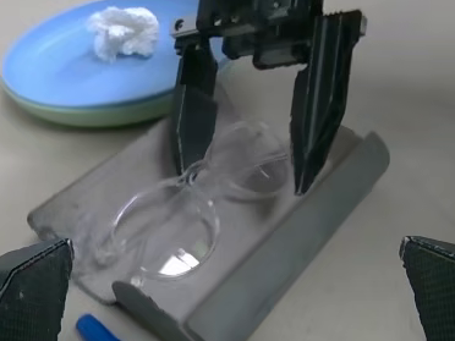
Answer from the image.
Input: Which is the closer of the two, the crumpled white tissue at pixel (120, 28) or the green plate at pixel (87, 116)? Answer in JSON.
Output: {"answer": "green plate"}
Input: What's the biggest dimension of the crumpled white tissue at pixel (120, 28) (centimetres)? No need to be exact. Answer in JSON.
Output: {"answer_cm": 5}
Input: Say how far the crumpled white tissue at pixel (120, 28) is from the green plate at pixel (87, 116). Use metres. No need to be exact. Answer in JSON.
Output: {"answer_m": 0.10}
